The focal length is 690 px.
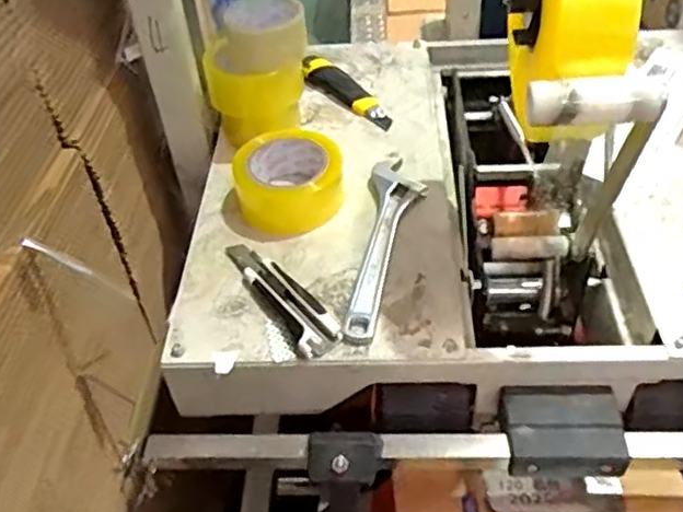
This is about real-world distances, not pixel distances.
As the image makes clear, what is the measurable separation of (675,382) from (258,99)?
20.42 inches

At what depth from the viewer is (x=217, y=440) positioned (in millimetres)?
617

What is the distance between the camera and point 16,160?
2.001 feet

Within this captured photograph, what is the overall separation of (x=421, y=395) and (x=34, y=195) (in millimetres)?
399

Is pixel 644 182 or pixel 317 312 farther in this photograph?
pixel 644 182

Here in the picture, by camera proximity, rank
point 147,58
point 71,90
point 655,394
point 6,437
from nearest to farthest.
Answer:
point 6,437
point 655,394
point 71,90
point 147,58

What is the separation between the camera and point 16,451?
22.76 inches

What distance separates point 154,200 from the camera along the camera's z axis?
2.891 feet

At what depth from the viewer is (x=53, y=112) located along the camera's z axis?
2.184ft

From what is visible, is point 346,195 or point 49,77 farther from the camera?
point 346,195

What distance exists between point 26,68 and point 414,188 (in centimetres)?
39.5

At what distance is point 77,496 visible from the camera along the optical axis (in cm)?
69.4

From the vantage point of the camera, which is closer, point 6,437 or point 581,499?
point 6,437

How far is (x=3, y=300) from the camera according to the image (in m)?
0.566

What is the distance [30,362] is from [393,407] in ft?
1.065

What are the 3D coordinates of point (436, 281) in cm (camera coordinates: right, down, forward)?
(9.0, 2.4, 65.5)

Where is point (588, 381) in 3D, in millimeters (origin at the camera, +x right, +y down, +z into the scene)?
(217, 109, 613)

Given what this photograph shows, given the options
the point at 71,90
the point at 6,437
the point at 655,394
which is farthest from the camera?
the point at 71,90

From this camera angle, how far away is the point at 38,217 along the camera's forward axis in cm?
62.7

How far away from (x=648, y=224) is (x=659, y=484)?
0.247m

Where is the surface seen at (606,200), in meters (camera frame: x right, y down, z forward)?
(0.219, -0.046, 0.570)

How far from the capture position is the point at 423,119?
0.849 m
